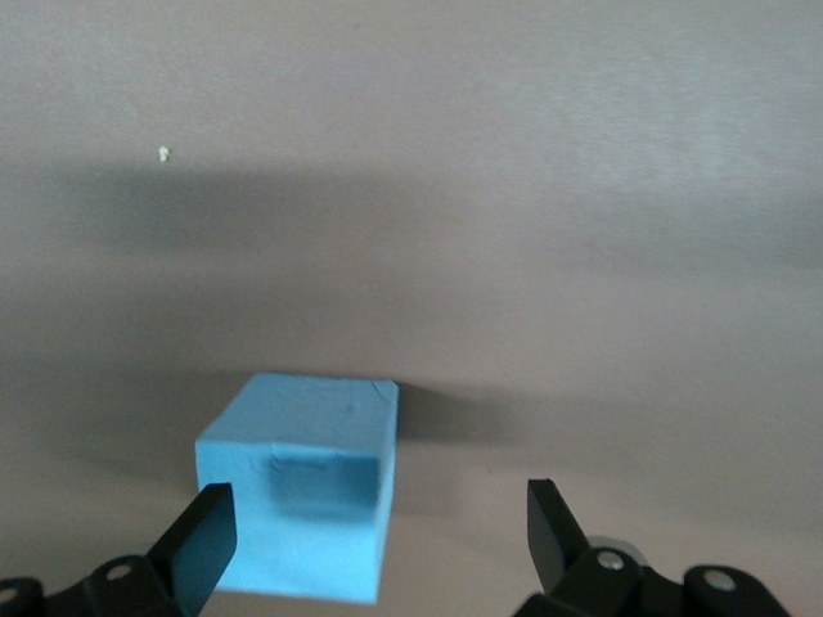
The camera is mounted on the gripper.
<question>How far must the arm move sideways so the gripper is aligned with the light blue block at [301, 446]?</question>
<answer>2.4 cm left.</answer>
